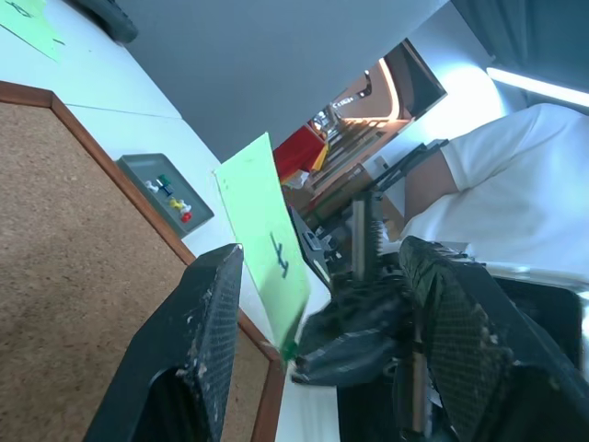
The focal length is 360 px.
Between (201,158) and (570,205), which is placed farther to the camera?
(570,205)

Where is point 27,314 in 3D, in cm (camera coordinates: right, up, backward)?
(-11.3, -3.7, -15.3)

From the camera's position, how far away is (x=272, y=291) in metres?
0.15

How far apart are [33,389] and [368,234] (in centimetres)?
14.6

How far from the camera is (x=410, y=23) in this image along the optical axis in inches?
38.89

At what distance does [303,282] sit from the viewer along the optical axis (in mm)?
202

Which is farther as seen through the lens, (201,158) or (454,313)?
(201,158)

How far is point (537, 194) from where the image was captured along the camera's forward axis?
658mm

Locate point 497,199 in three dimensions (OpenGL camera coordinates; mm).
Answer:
(394, 51, -704)

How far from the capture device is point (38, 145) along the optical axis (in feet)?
0.75

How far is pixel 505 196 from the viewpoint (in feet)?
2.28

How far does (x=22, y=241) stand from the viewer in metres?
0.17

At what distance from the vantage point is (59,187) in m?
0.22

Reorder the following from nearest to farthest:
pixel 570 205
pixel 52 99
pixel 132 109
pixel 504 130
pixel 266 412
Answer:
pixel 266 412 → pixel 52 99 → pixel 132 109 → pixel 570 205 → pixel 504 130

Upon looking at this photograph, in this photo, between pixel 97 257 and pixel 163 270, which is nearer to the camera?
pixel 97 257

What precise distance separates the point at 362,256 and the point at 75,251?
0.504 ft

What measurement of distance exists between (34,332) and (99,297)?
4.2cm

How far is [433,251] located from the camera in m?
0.09

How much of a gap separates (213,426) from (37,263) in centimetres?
15.2

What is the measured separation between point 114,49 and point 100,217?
0.43 metres

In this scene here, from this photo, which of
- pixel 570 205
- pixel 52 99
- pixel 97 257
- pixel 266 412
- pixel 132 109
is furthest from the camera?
pixel 570 205

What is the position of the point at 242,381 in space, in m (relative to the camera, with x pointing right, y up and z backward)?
(-0.036, -0.107, -0.250)

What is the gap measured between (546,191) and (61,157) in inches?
28.98
